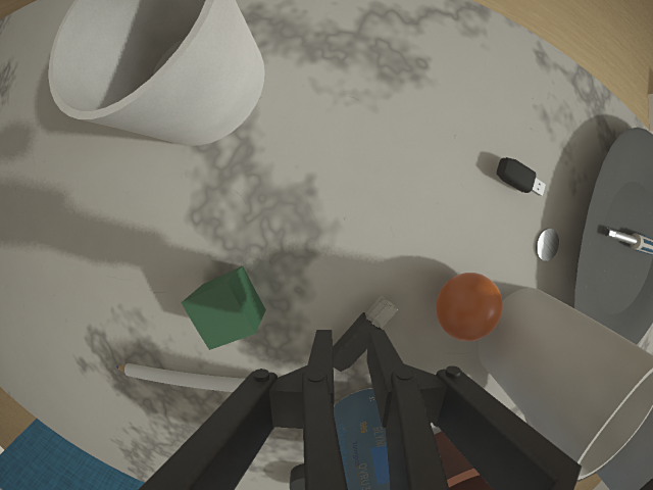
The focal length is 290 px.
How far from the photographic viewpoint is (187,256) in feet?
0.535

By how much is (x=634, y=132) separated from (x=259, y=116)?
0.292 meters

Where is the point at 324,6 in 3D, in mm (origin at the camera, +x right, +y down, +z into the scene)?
(-1, -145, 134)

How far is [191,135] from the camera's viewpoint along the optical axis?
12.4cm

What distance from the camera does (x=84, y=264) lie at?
163mm

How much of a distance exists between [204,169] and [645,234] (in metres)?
0.388

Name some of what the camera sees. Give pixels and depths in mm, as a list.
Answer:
- ball (468, 306): 133 mm
- plug (359, 334): 158 mm
- cube (225, 308): 137 mm
- coin (547, 244): 163 mm
- mug (569, 376): 92 mm
- pen (182, 378): 171 mm

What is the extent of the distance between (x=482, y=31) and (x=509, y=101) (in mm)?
52

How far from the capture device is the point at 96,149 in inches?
5.82

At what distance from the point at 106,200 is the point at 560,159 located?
1.039ft

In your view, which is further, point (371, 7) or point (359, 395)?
point (359, 395)

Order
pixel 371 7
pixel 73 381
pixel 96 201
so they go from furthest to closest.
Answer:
pixel 73 381 → pixel 96 201 → pixel 371 7

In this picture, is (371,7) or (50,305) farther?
(50,305)

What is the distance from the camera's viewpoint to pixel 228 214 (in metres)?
0.159

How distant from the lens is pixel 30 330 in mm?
176

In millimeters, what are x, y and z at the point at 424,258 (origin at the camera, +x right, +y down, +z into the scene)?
(58, 8, 165)

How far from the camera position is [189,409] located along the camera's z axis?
187mm

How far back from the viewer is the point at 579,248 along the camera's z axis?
0.166 metres
